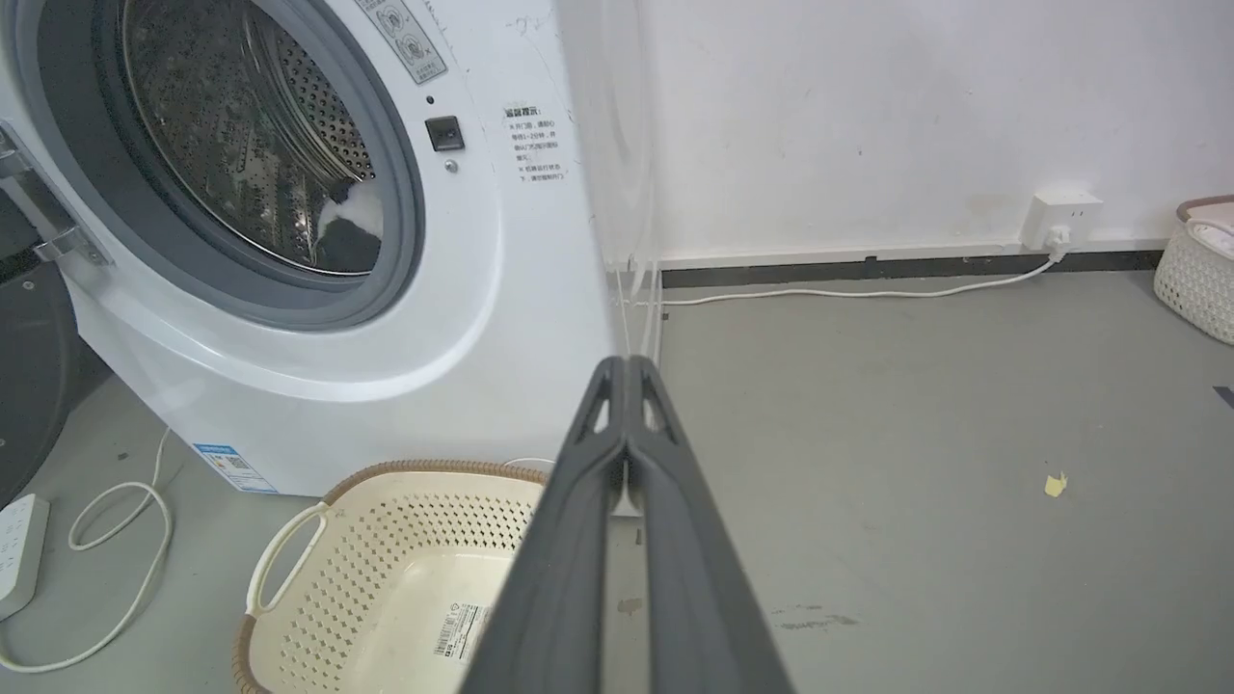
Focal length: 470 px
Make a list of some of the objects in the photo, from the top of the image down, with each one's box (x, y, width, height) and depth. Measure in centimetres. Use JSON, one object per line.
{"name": "white washing machine", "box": [0, 0, 660, 495], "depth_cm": 56.3}
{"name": "white wall socket", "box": [1021, 190, 83, 61], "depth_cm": 74.6}
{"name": "white power cord", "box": [663, 227, 407, 80], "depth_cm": 77.0}
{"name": "beige plastic laundry basket", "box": [233, 461, 314, 233], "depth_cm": 57.2}

